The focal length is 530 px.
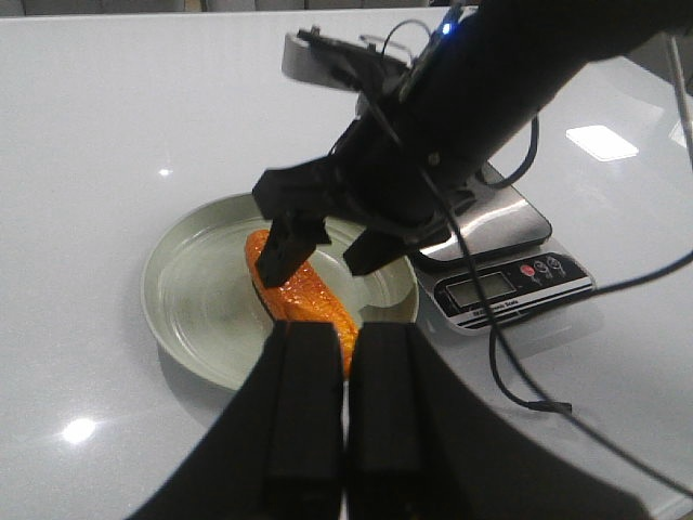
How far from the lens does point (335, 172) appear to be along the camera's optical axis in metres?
0.28

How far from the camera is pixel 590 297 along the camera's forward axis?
429 millimetres

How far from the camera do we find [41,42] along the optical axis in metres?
0.66

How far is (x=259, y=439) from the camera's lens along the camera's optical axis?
3.05 inches

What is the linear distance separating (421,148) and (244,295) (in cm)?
19.5

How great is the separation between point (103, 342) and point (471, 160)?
267 mm

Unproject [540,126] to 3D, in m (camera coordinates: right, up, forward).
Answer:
(0.248, 0.140, 0.683)

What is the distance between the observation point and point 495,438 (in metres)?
0.07

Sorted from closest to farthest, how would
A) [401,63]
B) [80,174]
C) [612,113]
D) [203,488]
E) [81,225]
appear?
[203,488] < [401,63] < [81,225] < [80,174] < [612,113]

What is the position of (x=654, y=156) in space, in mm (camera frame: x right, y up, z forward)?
(382, 99, 666)

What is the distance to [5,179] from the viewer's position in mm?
469

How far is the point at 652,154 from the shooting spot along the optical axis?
668mm

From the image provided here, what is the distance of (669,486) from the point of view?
34.2cm

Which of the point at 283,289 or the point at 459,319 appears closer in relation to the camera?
the point at 283,289

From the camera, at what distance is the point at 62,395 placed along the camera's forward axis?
32.9 cm

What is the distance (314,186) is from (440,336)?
18.5 cm

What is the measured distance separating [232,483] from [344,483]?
0.65 inches

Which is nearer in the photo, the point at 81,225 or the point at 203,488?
the point at 203,488

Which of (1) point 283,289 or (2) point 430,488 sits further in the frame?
(1) point 283,289

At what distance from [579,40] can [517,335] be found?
0.851ft

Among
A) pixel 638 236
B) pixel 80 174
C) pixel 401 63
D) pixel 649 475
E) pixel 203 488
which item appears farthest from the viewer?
pixel 638 236

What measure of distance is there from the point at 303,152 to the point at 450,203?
29.0cm

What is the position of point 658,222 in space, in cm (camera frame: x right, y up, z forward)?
(32.5, 1.4, 56.0)
